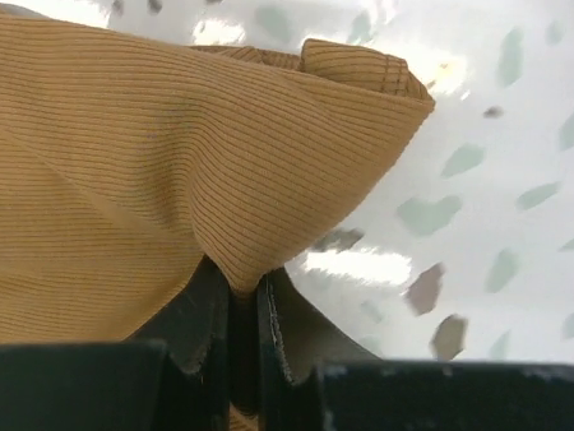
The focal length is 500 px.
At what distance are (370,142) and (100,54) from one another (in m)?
0.076

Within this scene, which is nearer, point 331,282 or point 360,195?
point 360,195

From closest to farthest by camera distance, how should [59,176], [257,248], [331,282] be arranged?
[257,248] < [59,176] < [331,282]

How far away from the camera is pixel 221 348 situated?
0.257ft

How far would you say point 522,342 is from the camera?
201mm

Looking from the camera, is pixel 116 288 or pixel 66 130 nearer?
pixel 66 130

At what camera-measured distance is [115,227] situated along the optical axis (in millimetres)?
147

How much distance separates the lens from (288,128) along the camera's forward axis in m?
0.119

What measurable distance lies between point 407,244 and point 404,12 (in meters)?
0.080

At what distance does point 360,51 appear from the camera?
0.462 ft

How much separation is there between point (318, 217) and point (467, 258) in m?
0.088

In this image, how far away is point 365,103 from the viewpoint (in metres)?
0.127

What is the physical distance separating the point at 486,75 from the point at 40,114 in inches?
5.55

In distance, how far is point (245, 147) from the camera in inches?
4.68

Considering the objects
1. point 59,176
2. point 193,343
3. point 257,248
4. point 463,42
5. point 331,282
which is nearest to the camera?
point 193,343

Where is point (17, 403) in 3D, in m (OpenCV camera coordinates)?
(-0.017, 0.012, 0.030)

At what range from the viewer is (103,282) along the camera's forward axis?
0.154 meters

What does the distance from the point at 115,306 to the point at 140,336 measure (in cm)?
8.2

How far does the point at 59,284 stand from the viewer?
6.05 inches

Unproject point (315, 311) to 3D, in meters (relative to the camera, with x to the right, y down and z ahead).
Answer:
(0.005, 0.018, 0.096)

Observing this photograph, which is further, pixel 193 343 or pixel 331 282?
pixel 331 282

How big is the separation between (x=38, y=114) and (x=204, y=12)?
6.2cm

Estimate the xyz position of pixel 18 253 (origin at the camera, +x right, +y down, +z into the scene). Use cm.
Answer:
(-8.2, 1.2, 14.7)
